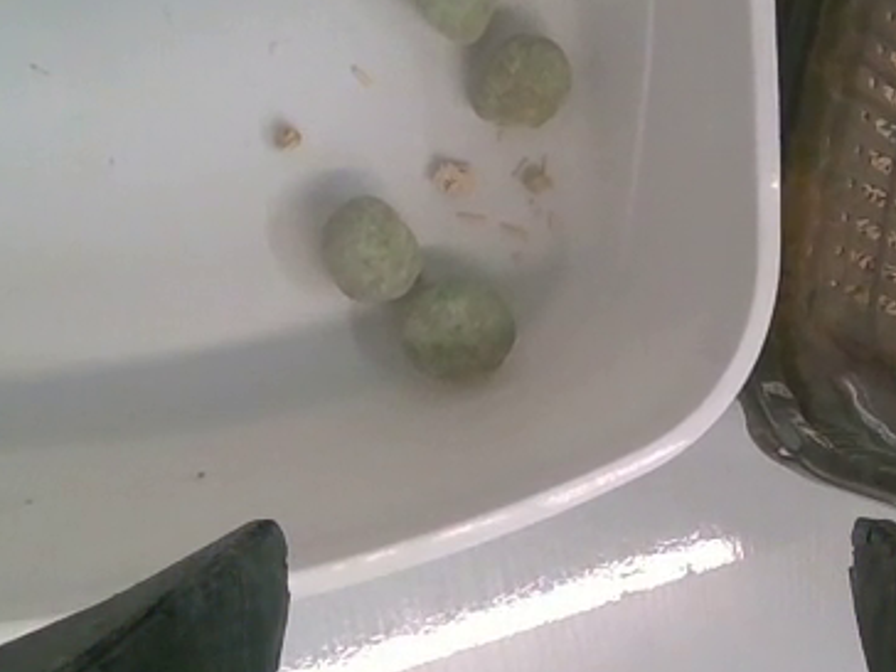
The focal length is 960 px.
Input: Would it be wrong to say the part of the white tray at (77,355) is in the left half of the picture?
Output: no
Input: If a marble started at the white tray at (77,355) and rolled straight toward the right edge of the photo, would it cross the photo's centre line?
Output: yes
